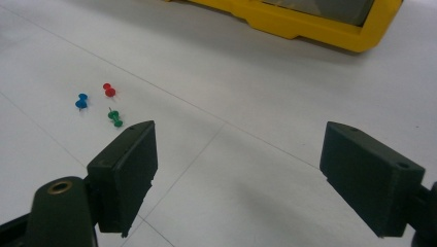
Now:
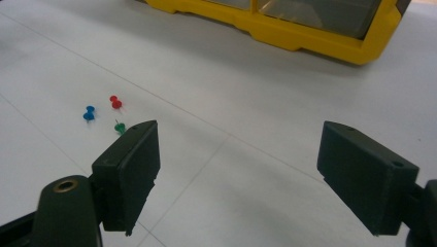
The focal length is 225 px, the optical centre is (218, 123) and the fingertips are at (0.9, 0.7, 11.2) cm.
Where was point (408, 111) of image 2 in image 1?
[407, 99]
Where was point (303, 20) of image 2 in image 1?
[301, 6]
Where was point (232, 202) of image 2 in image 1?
[228, 189]
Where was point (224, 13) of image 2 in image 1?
[220, 1]
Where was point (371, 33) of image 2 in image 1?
[370, 19]
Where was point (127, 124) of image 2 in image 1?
[120, 112]
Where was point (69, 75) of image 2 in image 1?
[61, 63]
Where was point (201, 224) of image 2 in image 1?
[196, 212]
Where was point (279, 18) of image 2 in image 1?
[277, 4]
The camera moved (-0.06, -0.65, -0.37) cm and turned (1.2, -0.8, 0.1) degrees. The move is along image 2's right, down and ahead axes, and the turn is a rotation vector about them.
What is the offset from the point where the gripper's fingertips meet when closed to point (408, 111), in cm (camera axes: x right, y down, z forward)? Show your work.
In image 1: (407, 99)
Lens distortion: small
Without the rotation = (407, 99) rotated by (-1.2, 0.8, -0.1) degrees = (412, 103)
Disparity in y = 103 - 111 = -8 px, too small to triangulate
Depth ≈ 18.6 cm
Right of the camera ≈ 15.9 cm
Down from the camera ≈ -1.0 cm
From the fingertips = (right, down, depth) - fingertips = (15.9, -1.0, 18.6) - (0.9, 0.7, 11.2) = (15.0, -1.7, 7.4) cm
If I closed now, would that point be between the fingertips? no
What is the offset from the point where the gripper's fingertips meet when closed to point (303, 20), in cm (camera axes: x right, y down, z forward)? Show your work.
In image 1: (301, 6)
Lens distortion: small
Without the rotation = (301, 6) rotated by (-1.2, 0.8, -0.1) degrees = (303, 11)
Disparity in y = 11 - 20 = -9 px, too small to triangulate
Depth ≈ 23.0 cm
Right of the camera ≈ 8.8 cm
Down from the camera ≈ -10.7 cm
From the fingertips = (right, down, depth) - fingertips = (8.8, -10.7, 23.0) - (0.9, 0.7, 11.2) = (7.9, -11.4, 11.8) cm
If I closed now, would that point be between the fingertips? no
